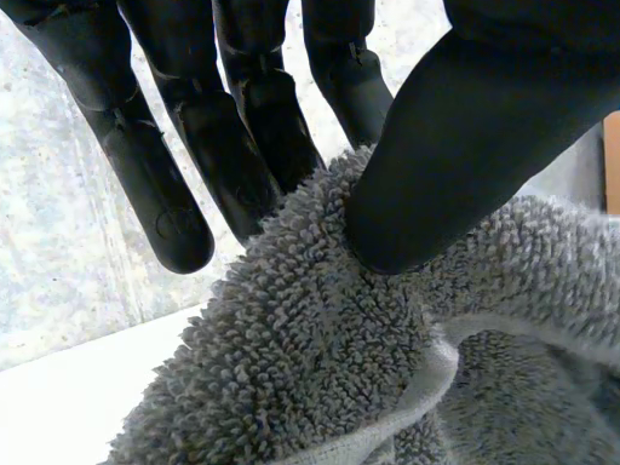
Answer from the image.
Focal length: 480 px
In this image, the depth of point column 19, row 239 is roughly 55.0 cm.
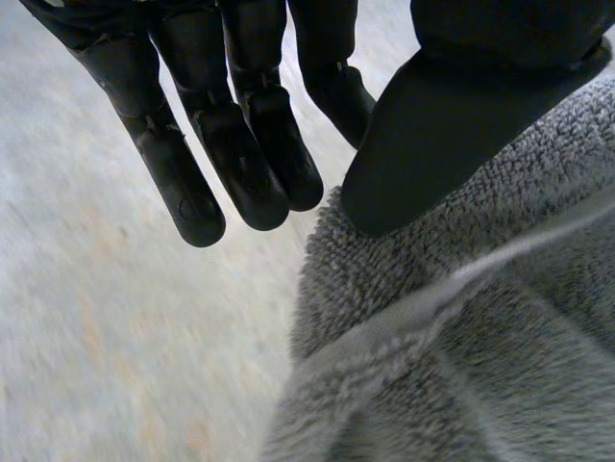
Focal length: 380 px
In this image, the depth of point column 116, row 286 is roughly 55.8 cm.
